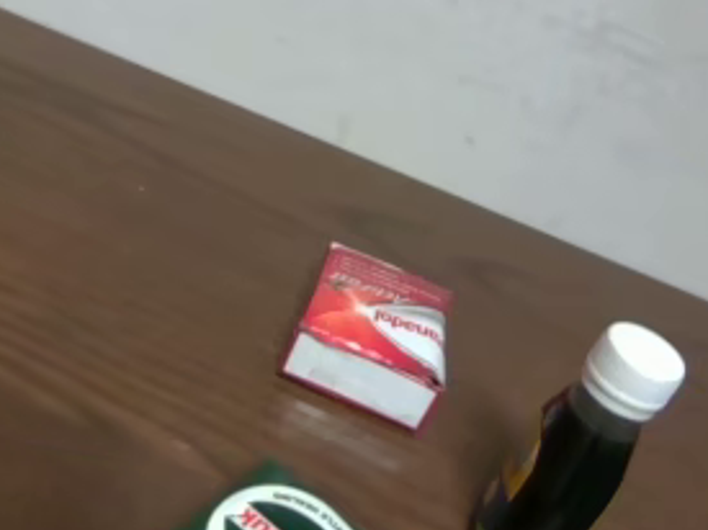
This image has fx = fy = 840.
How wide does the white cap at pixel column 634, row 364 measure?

2.9 cm.

